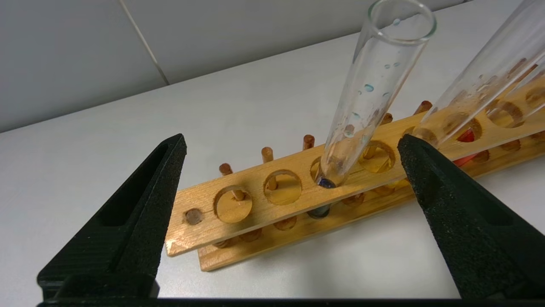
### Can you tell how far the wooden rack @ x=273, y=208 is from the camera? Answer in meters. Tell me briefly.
Along the camera's viewing axis, the wooden rack @ x=273, y=208 is 0.155 m out.

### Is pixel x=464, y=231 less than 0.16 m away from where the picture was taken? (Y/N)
Y

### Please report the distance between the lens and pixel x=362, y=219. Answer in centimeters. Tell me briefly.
Looking through the camera, pixel x=362, y=219 is about 23.2 cm away.

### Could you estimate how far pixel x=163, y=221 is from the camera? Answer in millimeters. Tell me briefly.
The z-distance from the camera to pixel x=163, y=221 is 95 mm.

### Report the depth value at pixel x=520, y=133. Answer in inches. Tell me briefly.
Relative to the camera, pixel x=520, y=133 sits at a depth of 6.5 in.

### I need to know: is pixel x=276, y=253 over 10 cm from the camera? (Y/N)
Y

